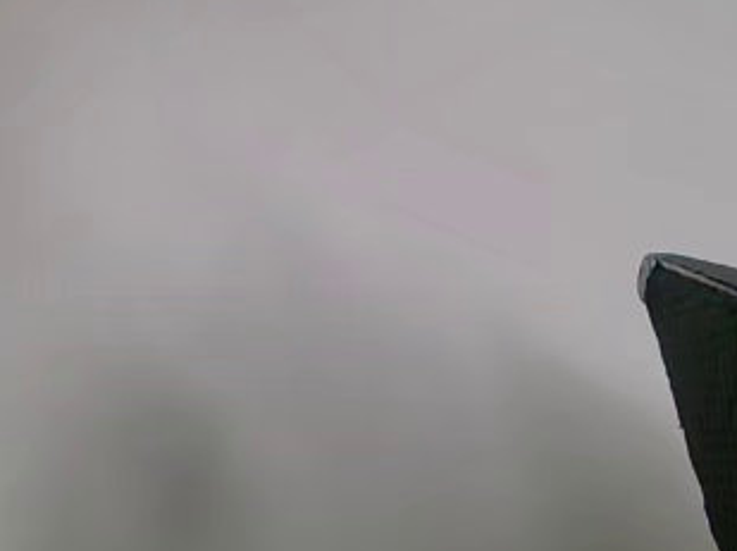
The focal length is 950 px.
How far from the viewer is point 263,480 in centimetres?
14.8

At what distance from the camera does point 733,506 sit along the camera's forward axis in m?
0.090

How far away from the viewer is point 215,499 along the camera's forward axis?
14.4cm

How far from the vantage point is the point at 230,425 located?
0.153 metres

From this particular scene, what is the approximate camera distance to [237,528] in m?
0.141
